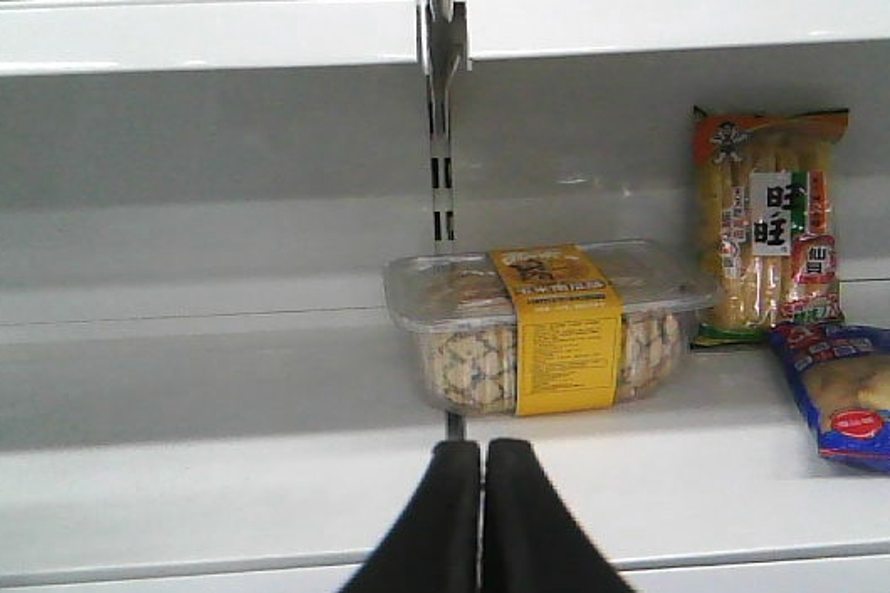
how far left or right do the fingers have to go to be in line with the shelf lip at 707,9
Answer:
right by 9.4 cm
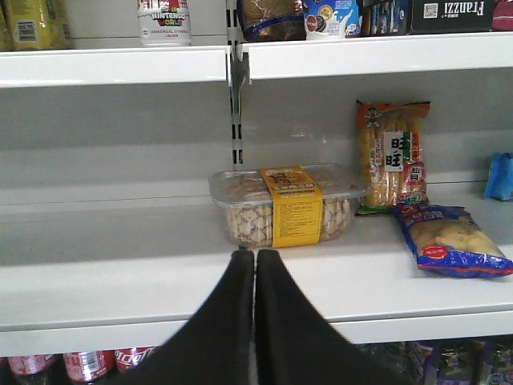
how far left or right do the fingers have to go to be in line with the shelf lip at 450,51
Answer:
right by 17.2 cm
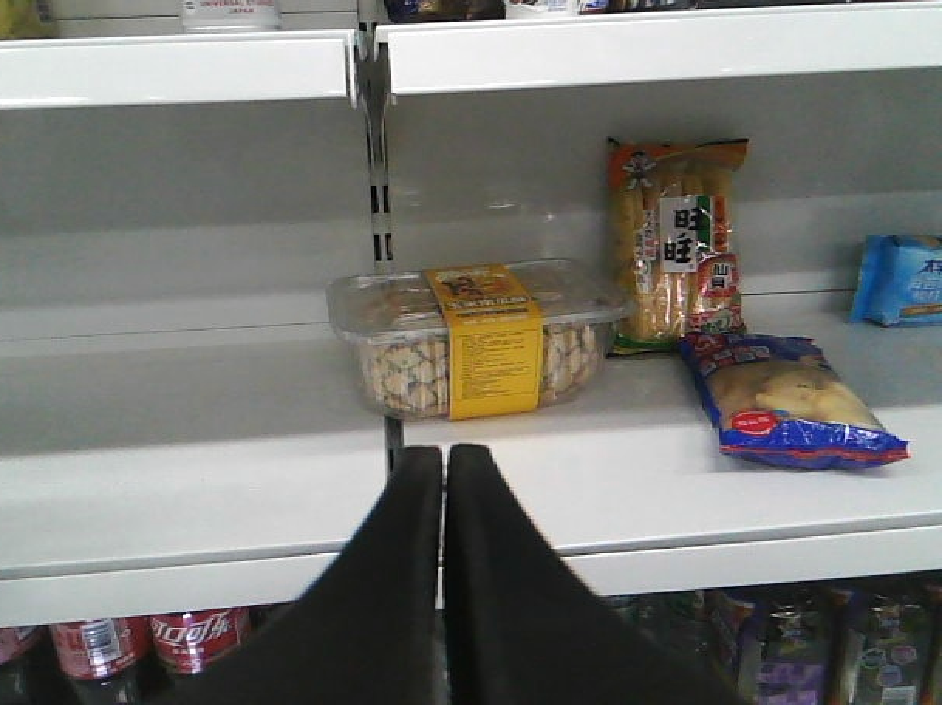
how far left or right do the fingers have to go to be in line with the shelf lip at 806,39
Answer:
right by 17.0 cm
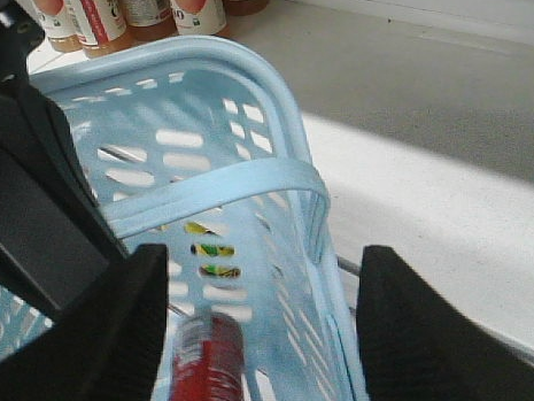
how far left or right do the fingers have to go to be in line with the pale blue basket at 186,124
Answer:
left by 3.9 cm
